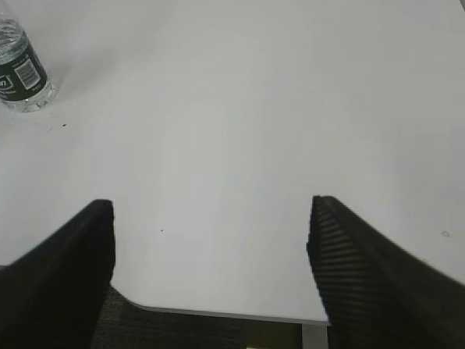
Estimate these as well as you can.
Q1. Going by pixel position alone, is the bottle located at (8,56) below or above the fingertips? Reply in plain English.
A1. The bottle located at (8,56) appears above the fingertips in the image.

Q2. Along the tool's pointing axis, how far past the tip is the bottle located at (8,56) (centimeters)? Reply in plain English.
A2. Looking down the gripper's axis, the fingertips are behind the bottle located at (8,56) by 30.4 cm.

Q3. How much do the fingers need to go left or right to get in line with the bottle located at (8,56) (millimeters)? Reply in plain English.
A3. The left/right gap between the gripper fingers and the bottle located at (8,56) measures 204 mm left.

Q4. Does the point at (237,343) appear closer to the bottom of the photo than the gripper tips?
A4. Yes.

